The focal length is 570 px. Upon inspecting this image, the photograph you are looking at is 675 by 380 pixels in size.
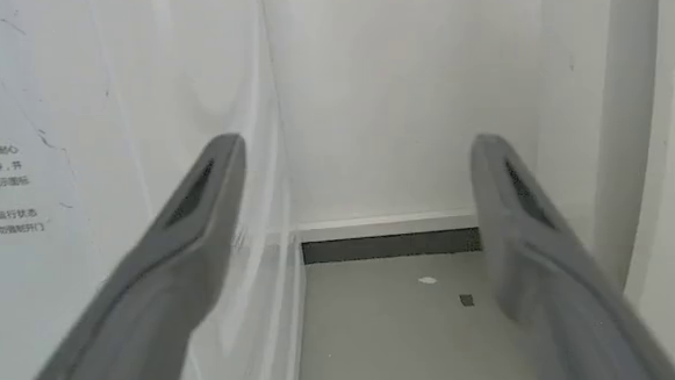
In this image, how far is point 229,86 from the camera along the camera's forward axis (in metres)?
0.47

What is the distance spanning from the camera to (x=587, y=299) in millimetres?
77

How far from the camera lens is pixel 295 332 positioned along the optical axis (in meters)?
0.71

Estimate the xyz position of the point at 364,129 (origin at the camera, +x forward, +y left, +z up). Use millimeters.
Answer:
(771, -35, 82)

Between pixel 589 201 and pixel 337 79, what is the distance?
366 millimetres

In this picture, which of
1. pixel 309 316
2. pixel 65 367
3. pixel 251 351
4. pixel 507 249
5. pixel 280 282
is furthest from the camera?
pixel 309 316

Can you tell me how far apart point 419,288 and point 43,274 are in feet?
2.09

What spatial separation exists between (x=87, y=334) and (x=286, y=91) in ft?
2.25

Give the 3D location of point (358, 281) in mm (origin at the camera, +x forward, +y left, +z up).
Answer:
(846, -29, -131)

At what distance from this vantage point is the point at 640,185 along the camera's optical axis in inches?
17.59

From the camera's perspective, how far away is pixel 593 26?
1.354 feet

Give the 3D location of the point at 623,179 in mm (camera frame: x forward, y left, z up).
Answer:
(447, -224, 8)

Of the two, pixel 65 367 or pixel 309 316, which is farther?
pixel 309 316

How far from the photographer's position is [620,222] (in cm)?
46.9

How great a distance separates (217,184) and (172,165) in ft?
0.77

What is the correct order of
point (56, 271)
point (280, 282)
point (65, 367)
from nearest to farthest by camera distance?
1. point (65, 367)
2. point (56, 271)
3. point (280, 282)

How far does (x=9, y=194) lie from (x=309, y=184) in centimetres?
60.2

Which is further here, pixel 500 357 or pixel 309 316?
pixel 309 316

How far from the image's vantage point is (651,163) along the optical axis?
1.323 ft

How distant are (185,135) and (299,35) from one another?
15.42 inches

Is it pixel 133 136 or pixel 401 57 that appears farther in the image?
pixel 401 57

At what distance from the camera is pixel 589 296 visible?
77 millimetres

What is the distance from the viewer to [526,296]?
3.36 inches
